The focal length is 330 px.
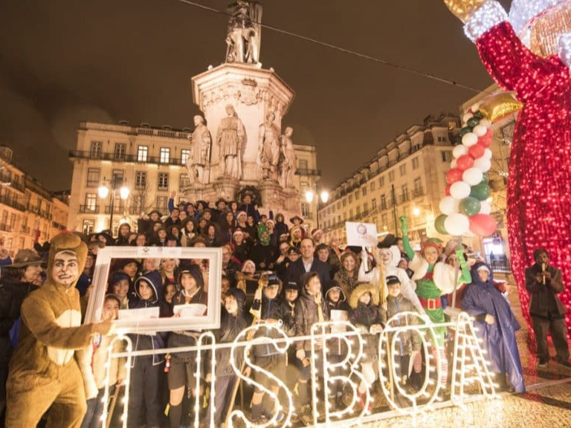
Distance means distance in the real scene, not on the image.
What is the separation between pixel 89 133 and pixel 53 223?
2373 centimetres

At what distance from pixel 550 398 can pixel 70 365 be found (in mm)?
5069

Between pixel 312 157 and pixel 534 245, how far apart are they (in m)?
41.7

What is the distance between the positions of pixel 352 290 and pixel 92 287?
3.21 metres

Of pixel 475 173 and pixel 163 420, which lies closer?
pixel 163 420

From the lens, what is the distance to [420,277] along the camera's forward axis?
5.44 m

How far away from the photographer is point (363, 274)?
5.12m

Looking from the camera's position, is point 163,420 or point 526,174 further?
point 526,174

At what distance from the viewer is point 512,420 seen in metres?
3.36

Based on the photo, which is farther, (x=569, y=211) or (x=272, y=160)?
(x=272, y=160)

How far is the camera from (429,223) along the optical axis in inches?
1423

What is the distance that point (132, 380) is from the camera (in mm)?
3697

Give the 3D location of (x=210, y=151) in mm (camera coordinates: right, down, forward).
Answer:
(-2895, -2414, 13214)

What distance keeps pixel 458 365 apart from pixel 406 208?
38105 mm

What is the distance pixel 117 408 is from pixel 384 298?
11.5 ft

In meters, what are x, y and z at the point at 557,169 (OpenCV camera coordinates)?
(4.96, -0.82, 5.81)

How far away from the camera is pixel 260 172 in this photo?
12.8 meters

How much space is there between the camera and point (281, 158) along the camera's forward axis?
13.3 meters

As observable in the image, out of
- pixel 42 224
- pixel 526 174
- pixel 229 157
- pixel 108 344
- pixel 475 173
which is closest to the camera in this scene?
pixel 108 344

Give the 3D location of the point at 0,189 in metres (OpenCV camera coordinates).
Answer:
(-32.80, -2.79, 40.81)

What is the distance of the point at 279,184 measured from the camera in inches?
506

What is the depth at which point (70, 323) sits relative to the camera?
8.87ft

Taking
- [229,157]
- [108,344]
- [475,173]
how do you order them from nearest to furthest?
[108,344] → [475,173] → [229,157]
